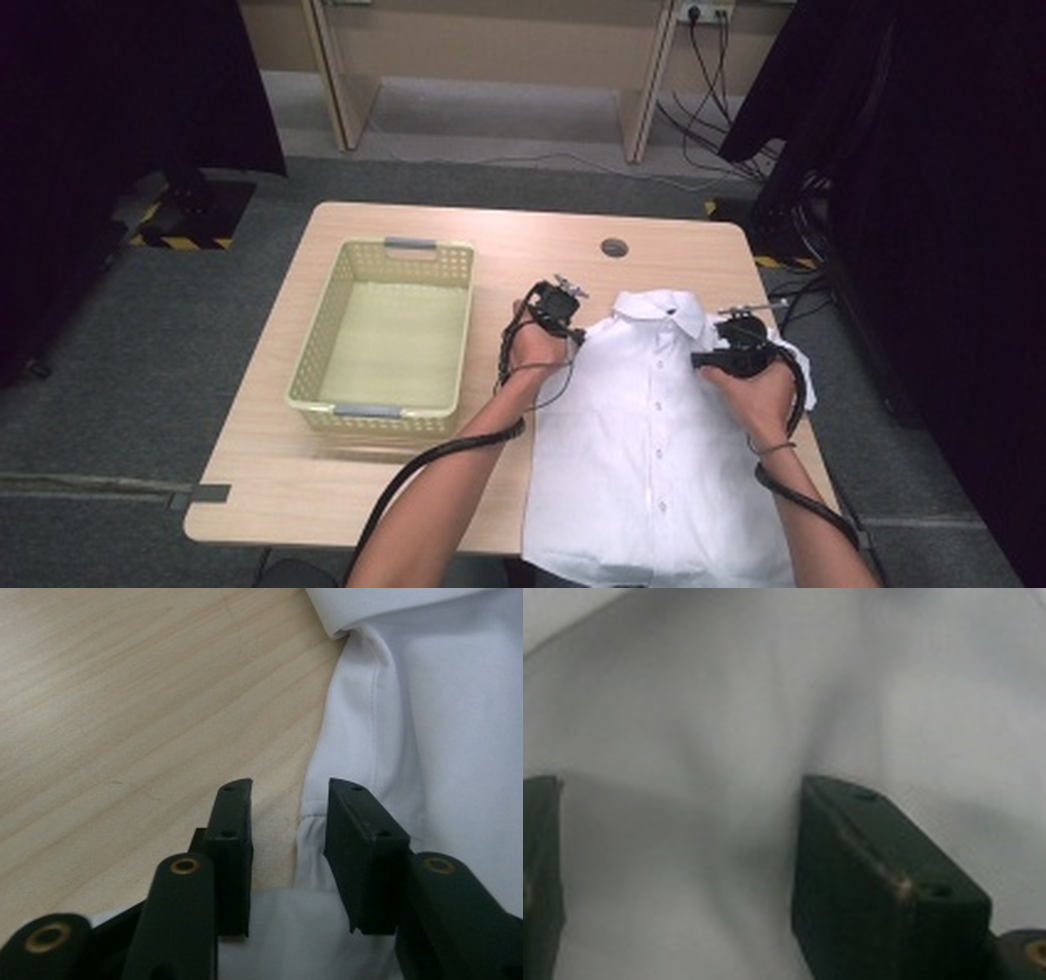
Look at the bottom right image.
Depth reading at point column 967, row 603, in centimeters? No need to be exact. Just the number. 11
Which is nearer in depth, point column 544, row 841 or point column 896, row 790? point column 544, row 841
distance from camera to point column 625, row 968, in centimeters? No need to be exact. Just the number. 9
